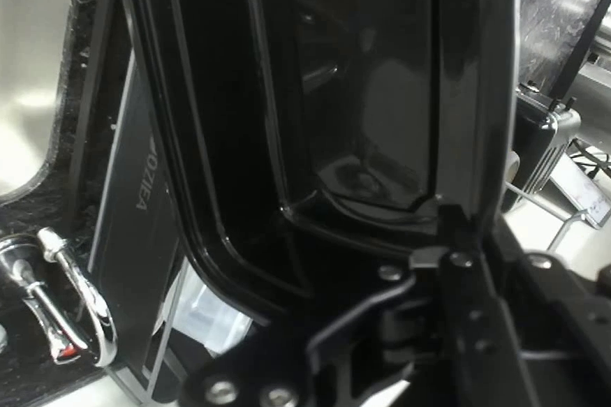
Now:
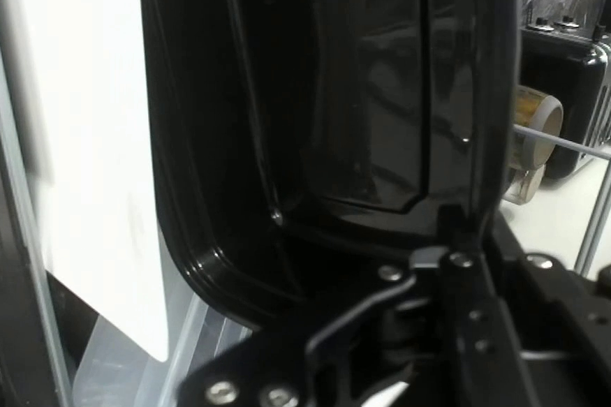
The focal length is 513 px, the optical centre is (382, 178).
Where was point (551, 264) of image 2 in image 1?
on the gripper
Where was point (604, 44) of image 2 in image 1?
[556, 113]
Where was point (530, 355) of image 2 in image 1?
on the gripper
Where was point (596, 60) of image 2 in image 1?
[548, 126]
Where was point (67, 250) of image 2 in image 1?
hidden
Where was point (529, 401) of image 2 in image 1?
on the gripper
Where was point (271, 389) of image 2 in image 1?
on the gripper
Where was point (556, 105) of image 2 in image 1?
[516, 159]
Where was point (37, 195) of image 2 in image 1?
hidden
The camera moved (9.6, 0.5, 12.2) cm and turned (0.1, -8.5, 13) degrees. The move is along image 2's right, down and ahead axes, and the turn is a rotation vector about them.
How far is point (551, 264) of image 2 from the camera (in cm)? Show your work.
In image 1: it moves with the camera, so can't triangulate
Estimated depth ≈ 12.8 cm
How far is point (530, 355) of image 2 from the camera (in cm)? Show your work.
In image 1: it moves with the camera, so can't triangulate
Estimated depth ≈ 9.7 cm
